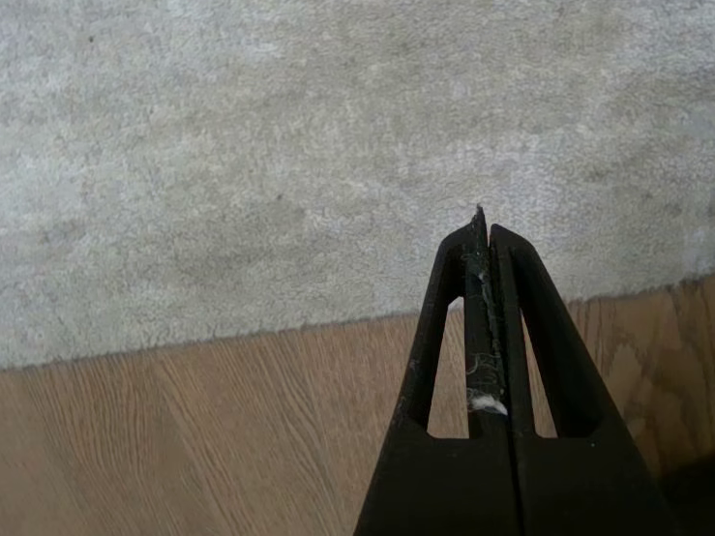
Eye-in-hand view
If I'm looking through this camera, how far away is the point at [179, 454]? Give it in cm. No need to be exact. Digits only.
59
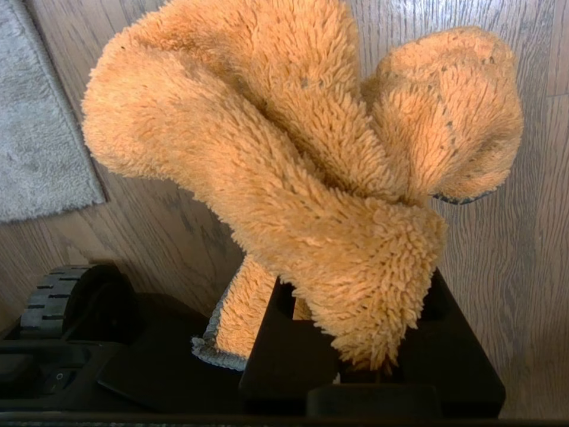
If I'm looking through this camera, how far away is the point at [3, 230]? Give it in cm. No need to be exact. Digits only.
54
